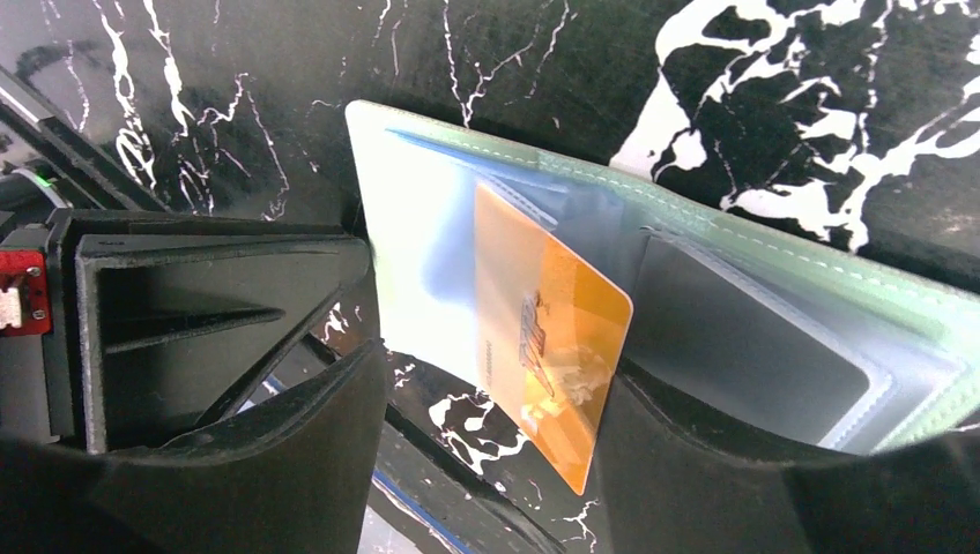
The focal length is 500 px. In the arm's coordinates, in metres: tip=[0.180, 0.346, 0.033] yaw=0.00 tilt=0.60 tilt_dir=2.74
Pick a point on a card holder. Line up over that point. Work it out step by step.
Card holder: pixel (811, 339)
Going straight down, the gripper lands at: (498, 330)
Error right in the image ≈ 0.077 m
Error up in the image ≈ 0.026 m
Image right, in the arm's axes = (cos(yaw), sin(yaw)) = (cos(0.00), sin(0.00)) = (1.000, 0.000)
Image up, in the arm's axes = (-sin(yaw), cos(yaw)) = (0.000, 1.000)
Move = error right * image right + error up * image up = 0.077 * (1.000, 0.000) + 0.026 * (0.000, 1.000) = (0.077, 0.026) m
Target = tip + move = (0.180, 0.346) + (0.077, 0.026) = (0.257, 0.372) m
Distance to move = sqrt(0.077^2 + 0.026^2) = 0.081 m
Already lined up (within 0.02 m)? 0.081 >= 0.02, so no
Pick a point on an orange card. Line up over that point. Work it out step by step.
Orange card: pixel (552, 311)
Going straight down, the gripper lands at: (498, 330)
Error right in the image ≈ 0.020 m
Error up in the image ≈ 0.021 m
Image right, in the arm's axes = (cos(yaw), sin(yaw)) = (cos(0.00), sin(0.00)) = (1.000, 0.000)
Image up, in the arm's axes = (-sin(yaw), cos(yaw)) = (0.000, 1.000)
Move = error right * image right + error up * image up = 0.020 * (1.000, 0.000) + 0.021 * (0.000, 1.000) = (0.020, 0.021) m
Target = tip + move = (0.180, 0.346) + (0.020, 0.021) = (0.200, 0.367) m
Distance to move = sqrt(0.020^2 + 0.021^2) = 0.029 m
Already lined up (within 0.02 m)? 0.029 >= 0.02, so no
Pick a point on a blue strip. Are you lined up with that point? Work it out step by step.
Blue strip: pixel (420, 513)
Going straight down, the gripper lands at: (498, 330)
Error right in the image ≈ -0.064 m
Error up in the image ≈ -0.201 m
Image right, in the arm's axes = (cos(yaw), sin(yaw)) = (cos(0.00), sin(0.00)) = (1.000, 0.000)
Image up, in the arm's axes = (-sin(yaw), cos(yaw)) = (0.000, 1.000)
Move = error right * image right + error up * image up = -0.064 * (1.000, 0.000) + (-0.201) * (0.000, 1.000) = (-0.064, -0.201) m
Target = tip + move = (0.180, 0.346) + (-0.064, -0.201) = (0.116, 0.145) m
Distance to move = sqrt((-0.064)^2 + (-0.201)^2) = 0.211 m
Lined up (within 0.02 m)? 0.211 >= 0.02, so no
